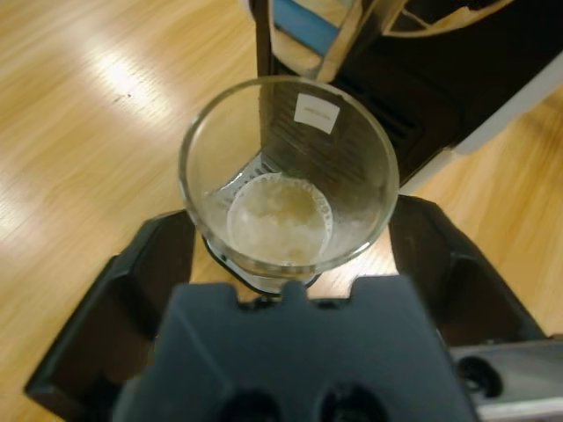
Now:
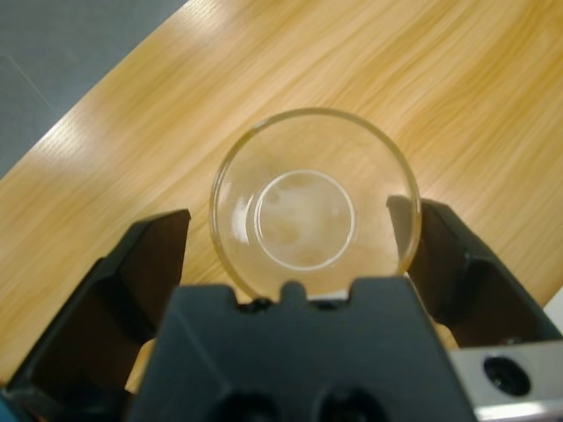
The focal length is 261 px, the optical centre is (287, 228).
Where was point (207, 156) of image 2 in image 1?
[24, 46]
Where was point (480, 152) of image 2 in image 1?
[225, 35]
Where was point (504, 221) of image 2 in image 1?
[246, 71]
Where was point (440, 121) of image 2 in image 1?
[194, 21]
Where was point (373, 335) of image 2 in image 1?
on the gripper
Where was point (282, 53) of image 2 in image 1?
out of view
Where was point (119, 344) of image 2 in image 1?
on the gripper
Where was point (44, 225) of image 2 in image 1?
out of view
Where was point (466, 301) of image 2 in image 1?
on the gripper
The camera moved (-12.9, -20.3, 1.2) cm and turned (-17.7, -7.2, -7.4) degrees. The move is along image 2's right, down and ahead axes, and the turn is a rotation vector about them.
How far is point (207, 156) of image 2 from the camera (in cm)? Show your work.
In image 1: (24, 46)
Lens distortion: too large to triangulate
Estimated depth ≈ 16.6 cm
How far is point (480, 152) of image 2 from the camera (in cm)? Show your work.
In image 1: (225, 35)
Lens distortion: small
Corrected for the turn = (225, 35) rotated by (17.7, 7.2, 7.4) degrees = (283, -134)
Parallax in y = -134 - 152 = -286 px
Pixels from centre = -134 - 228 = -362 px
Depth = (focal length * move down - pixels from centre * move ahead) / parallax = (261 * (-20.3) - (-362) * 1.2) / (-286) = (-5298.3 - (-434.4)) / (-286) = -4863.9 / (-286) = 17.0 cm
